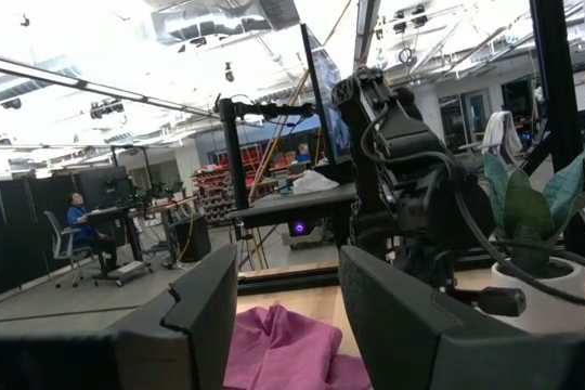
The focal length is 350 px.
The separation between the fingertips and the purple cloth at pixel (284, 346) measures forty-five centimetres.
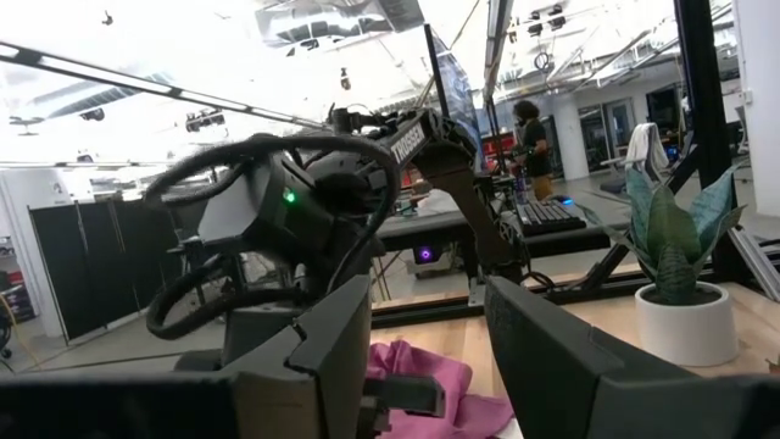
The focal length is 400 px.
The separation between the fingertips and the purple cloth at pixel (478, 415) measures thirty-eight centimetres.
